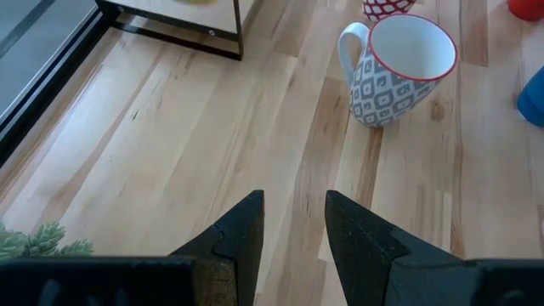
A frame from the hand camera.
Which direction, up or down in its own view, must the hand go to point right at the handle? Reply in plain English. Needs to go up.
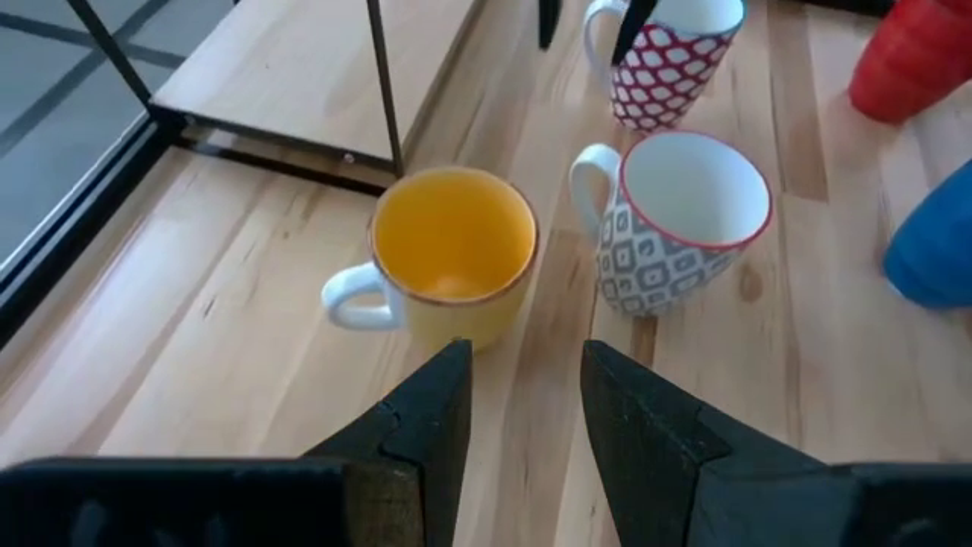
Which direction, up or down in its own view, must the hand go to point right at the red-patterned mug at (656, 82)? Reply in plain English. Needs to go up.
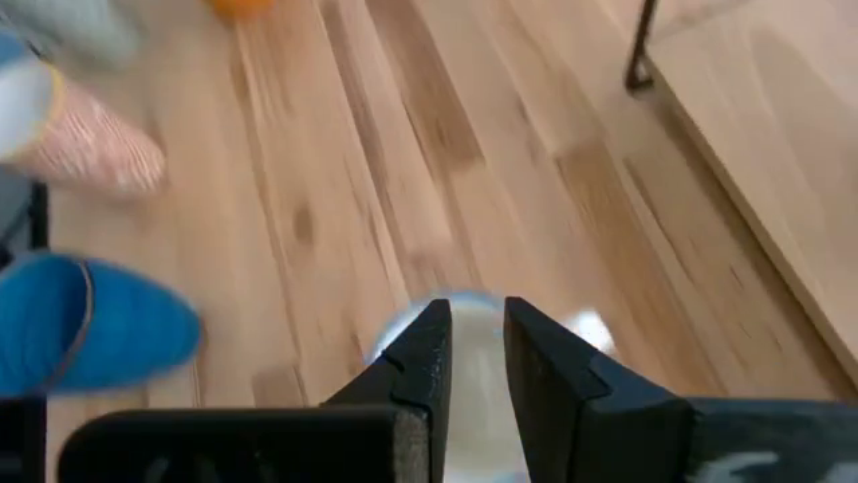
Which direction, up or down in its own view, must the hand go to point right at the yellow-lined mug at (70, 142)? Reply in plain English. Needs to go up.
